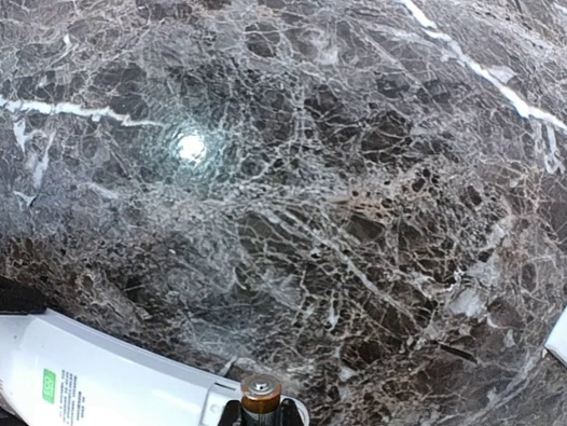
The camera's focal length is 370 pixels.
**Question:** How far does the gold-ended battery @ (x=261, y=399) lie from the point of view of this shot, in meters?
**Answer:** 0.081 m

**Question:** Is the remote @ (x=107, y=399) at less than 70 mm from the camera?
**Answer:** no

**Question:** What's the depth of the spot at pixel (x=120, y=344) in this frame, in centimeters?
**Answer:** 12.3 cm

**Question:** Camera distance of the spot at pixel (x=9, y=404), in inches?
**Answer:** 4.6 in

